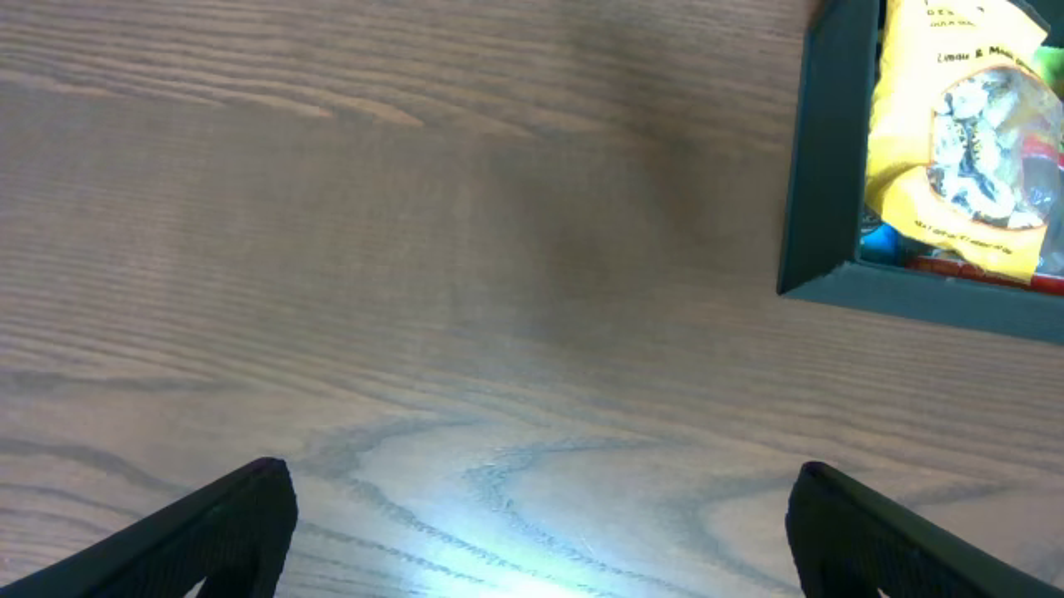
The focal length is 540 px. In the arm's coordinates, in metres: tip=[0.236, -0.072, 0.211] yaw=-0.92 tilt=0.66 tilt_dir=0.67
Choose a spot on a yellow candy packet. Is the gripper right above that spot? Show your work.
Yellow candy packet: at (966, 110)
Spot straight below the gripper: (539, 436)
Gap right in the image ≈ 0.209 m
Gap up in the image ≈ 0.159 m
Image right, in the arm's axes = (cos(yaw), sin(yaw)) = (cos(-0.92), sin(-0.92)) = (0.606, -0.796)
Image up, in the arm's axes = (-sin(yaw), cos(yaw)) = (0.796, 0.606)
Move = gap right * image right + gap up * image up = 0.209 * (0.606, -0.796) + 0.159 * (0.796, 0.606) = (0.253, -0.070) m
New position = tip + move = (0.236, -0.072) + (0.253, -0.070) = (0.489, -0.142) m
Length of the move = sqrt(0.253^2 + (-0.070)^2) = 0.263 m
Lined up (within 0.02 m)? 0.263 >= 0.02, so no
